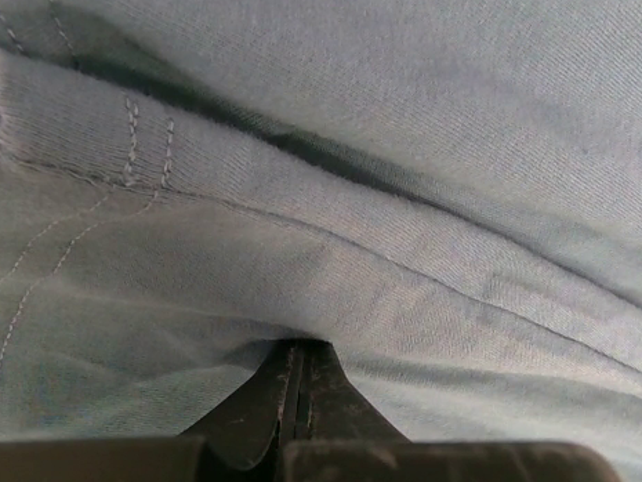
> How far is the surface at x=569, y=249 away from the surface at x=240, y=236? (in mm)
Looks like 95 millimeters.
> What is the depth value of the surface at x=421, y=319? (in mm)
Close to 138 millimeters.
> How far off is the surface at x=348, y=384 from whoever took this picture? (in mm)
101 millimeters.
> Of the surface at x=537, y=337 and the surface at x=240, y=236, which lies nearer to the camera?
The surface at x=240, y=236 is closest.
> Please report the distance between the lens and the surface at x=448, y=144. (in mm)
Maybe 116 millimeters.
